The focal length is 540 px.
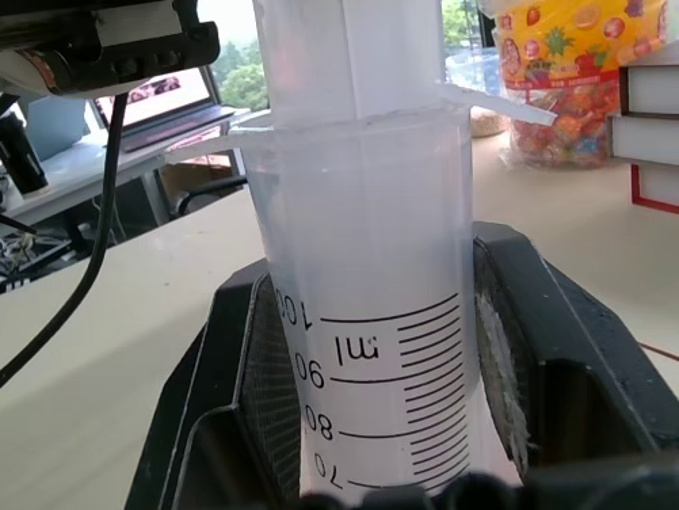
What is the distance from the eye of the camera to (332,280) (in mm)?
79

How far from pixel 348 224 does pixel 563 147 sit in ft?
1.527

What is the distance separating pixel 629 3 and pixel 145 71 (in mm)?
421

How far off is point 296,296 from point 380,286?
0.014 m

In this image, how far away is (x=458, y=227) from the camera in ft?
0.262

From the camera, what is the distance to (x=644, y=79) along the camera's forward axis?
1.170 ft

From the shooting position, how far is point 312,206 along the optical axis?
0.248 ft

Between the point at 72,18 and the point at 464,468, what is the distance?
130 millimetres

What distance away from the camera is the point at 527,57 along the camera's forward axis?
0.468m

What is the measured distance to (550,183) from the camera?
0.472 metres

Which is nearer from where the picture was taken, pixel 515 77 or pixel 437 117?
pixel 437 117

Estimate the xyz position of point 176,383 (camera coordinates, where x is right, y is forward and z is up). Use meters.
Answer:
(-0.021, 0.068, -0.016)

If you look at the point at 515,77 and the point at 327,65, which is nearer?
the point at 327,65

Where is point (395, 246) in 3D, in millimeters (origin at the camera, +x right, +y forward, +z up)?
(8, 76, 1)

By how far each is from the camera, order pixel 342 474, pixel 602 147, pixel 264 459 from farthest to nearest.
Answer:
pixel 602 147 → pixel 342 474 → pixel 264 459

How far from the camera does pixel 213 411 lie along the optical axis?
6.2 cm

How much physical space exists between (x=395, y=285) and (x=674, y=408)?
38 millimetres

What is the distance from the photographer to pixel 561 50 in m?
0.445

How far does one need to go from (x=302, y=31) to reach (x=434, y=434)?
0.211 feet

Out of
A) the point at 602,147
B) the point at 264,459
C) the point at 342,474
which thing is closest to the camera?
the point at 264,459

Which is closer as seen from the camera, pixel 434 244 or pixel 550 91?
pixel 434 244

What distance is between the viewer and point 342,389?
8.5 centimetres

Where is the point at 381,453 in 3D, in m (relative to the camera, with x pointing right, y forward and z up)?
(0.007, 0.087, -0.032)
